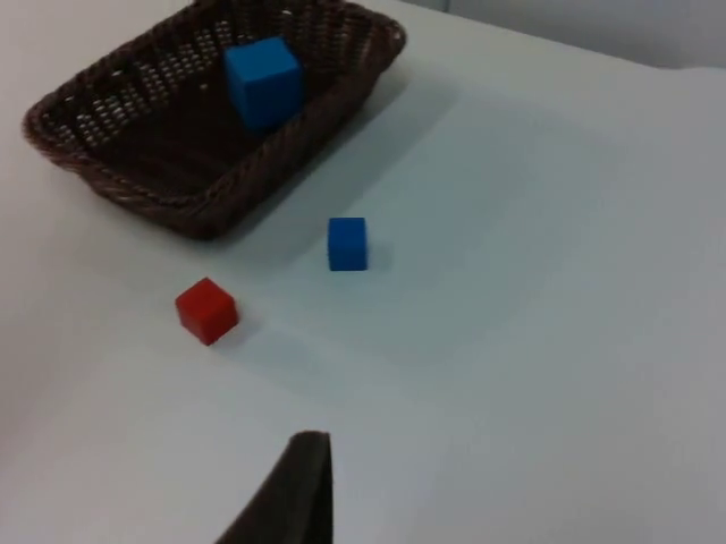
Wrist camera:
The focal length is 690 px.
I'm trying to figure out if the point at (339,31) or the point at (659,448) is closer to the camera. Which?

The point at (659,448).

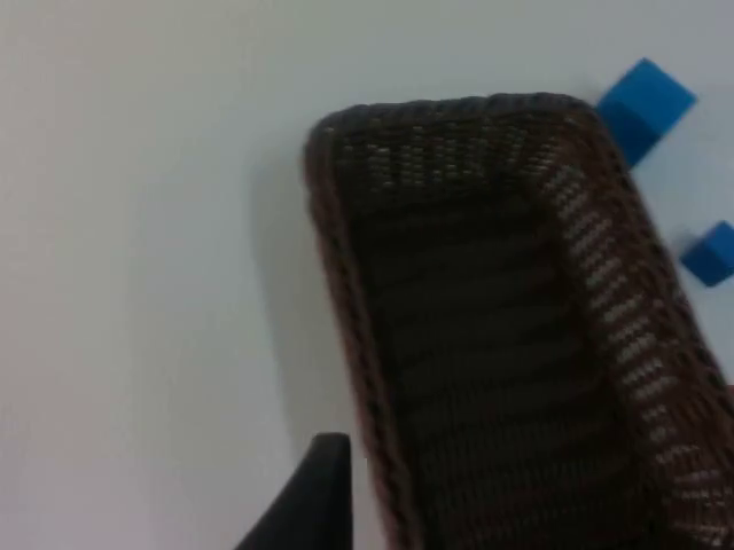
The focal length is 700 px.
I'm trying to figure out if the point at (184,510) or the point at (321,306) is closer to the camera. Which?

The point at (184,510).

